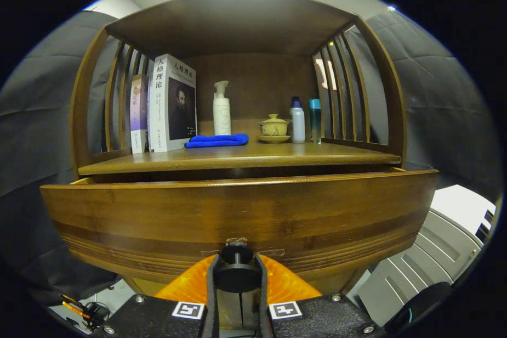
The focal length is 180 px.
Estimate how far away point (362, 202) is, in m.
0.14
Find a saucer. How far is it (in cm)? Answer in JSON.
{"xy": [274, 139], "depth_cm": 42.1}
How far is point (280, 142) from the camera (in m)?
0.43
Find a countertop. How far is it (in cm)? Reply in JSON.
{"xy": [237, 155], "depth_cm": 23.4}
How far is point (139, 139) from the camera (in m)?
0.37
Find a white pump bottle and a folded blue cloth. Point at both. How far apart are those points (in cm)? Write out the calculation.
White pump bottle: at (221, 111), depth ≈ 41.7 cm
Folded blue cloth: at (217, 140), depth ≈ 40.1 cm
Gap across the image ≈ 9.2 cm
Depth gap = 41.7 − 40.1 = 1.6 cm
Straight-line distance = √(gap across the image² + depth gap²) = √(9.2² + 1.6²) = 9.3 cm
